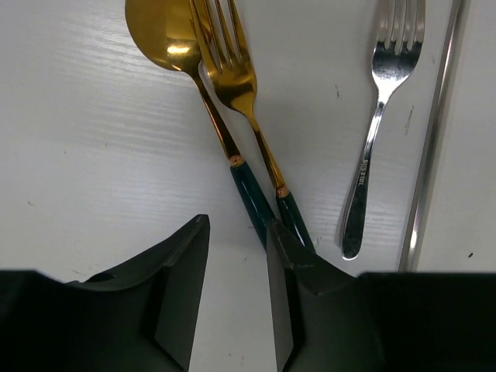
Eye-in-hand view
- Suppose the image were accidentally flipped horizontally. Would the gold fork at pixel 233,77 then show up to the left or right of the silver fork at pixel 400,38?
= right
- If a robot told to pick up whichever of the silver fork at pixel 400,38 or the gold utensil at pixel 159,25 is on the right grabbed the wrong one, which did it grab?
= the gold utensil
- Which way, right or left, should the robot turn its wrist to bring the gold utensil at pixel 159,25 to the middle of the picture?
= left
